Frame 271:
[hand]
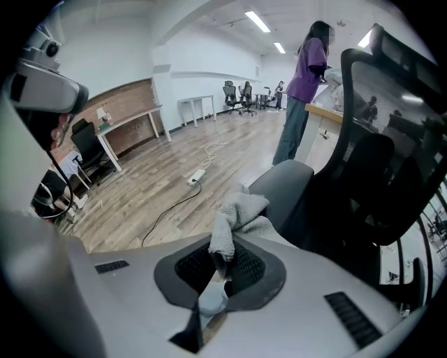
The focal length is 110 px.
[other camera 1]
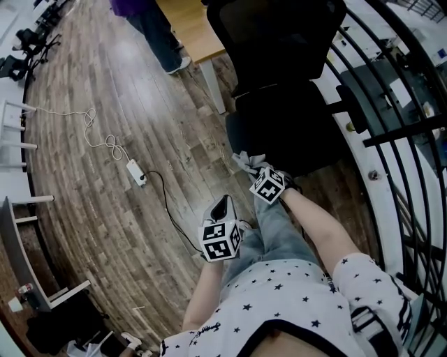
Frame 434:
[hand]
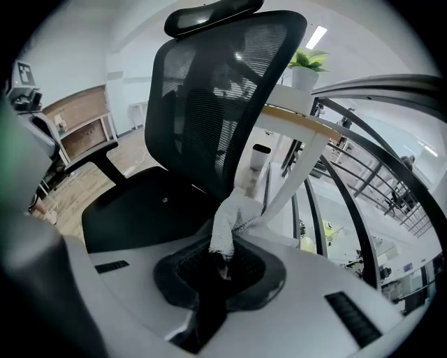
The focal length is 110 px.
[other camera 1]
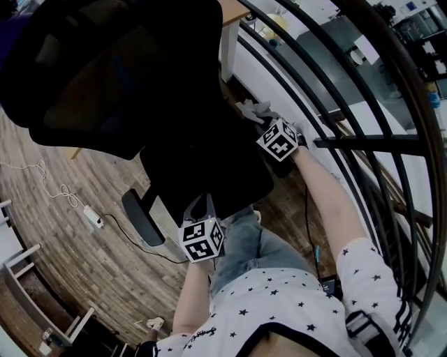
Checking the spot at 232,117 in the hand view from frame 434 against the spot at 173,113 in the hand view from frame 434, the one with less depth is the spot at 232,117 in the hand view from frame 434.
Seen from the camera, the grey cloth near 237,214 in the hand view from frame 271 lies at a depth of 11 cm.
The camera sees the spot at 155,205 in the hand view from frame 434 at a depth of 33 cm.
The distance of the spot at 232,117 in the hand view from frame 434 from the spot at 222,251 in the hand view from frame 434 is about 22 cm.
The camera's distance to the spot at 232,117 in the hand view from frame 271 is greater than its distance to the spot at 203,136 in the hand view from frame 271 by 110 cm.
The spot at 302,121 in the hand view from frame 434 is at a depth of 23 cm.
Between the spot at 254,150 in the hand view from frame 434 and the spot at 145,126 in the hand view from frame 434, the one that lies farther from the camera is the spot at 254,150 in the hand view from frame 434.
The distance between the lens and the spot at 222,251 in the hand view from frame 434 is 8 cm.
